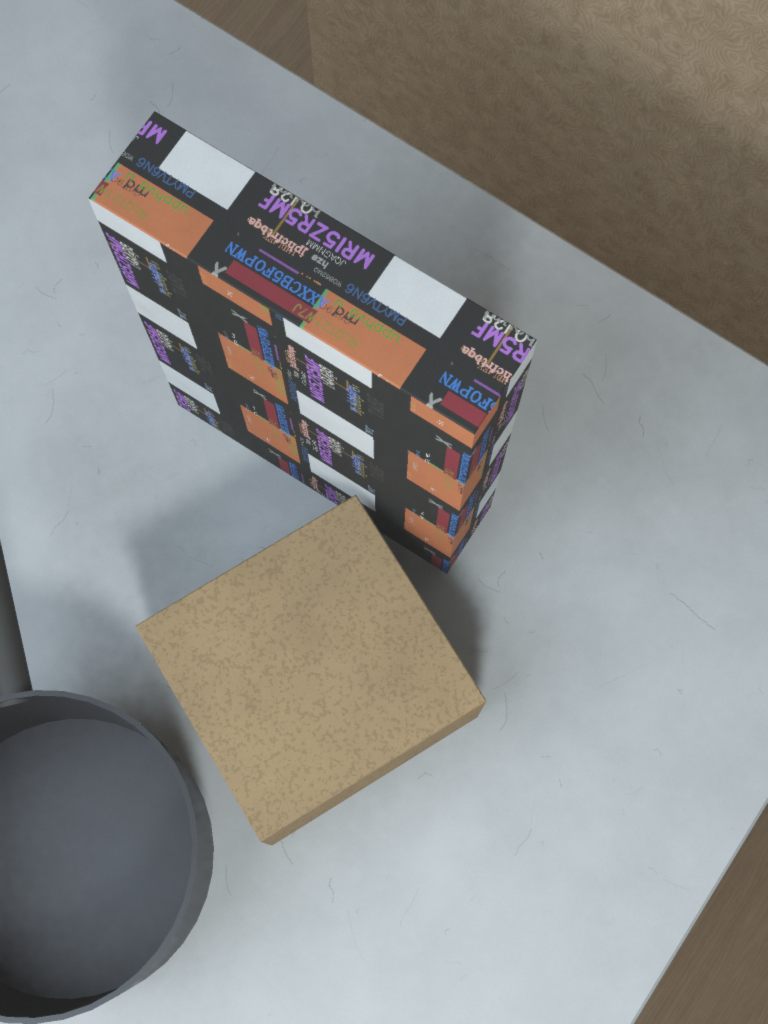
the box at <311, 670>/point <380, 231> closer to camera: The box at <311, 670>.
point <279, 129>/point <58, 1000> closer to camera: Point <58, 1000>.
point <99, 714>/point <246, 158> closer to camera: Point <99, 714>.
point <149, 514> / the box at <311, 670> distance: 173 millimetres.
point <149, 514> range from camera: 906 millimetres.
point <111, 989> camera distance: 833 millimetres.
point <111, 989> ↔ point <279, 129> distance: 550 millimetres.
